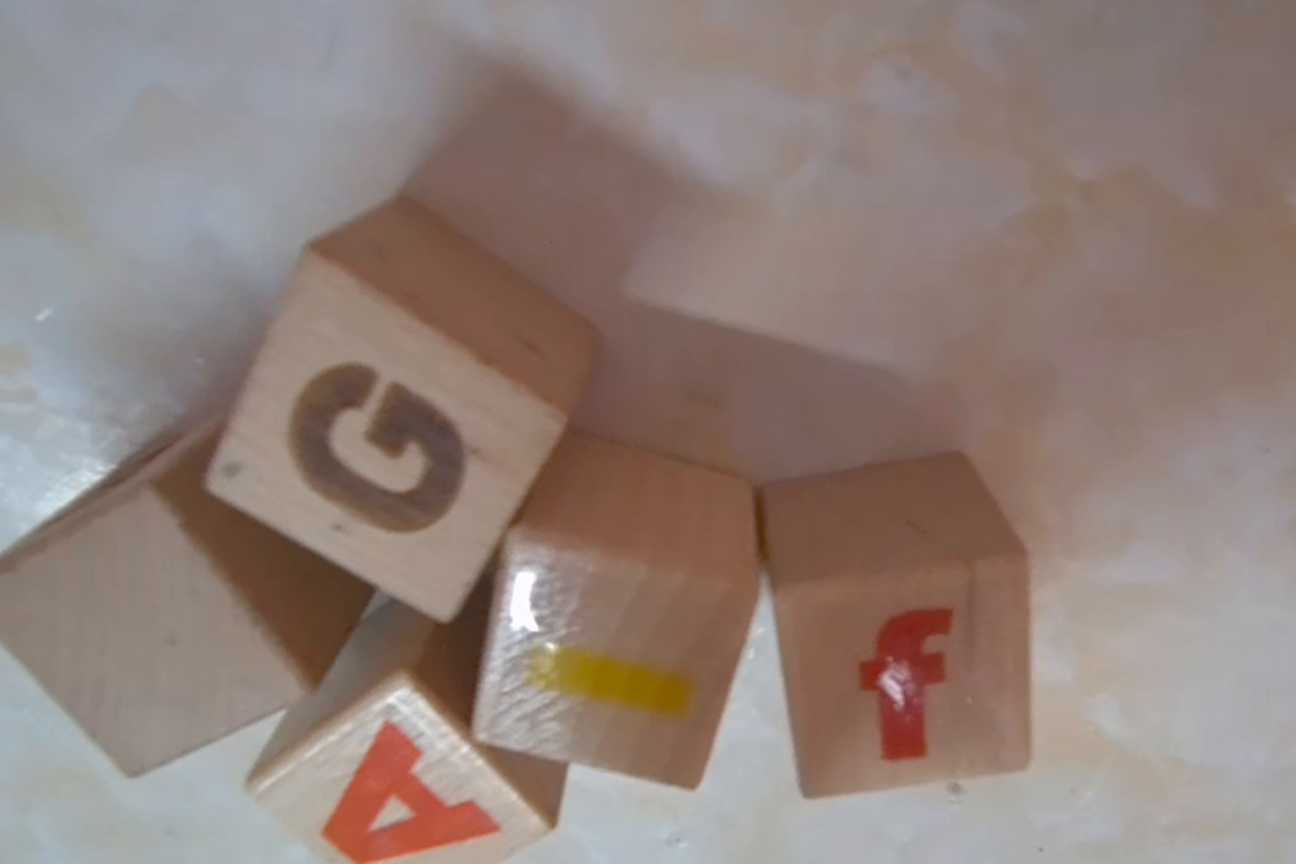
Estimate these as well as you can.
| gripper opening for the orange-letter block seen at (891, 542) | 0.029 metres. |
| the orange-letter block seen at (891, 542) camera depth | 0.110 metres. |
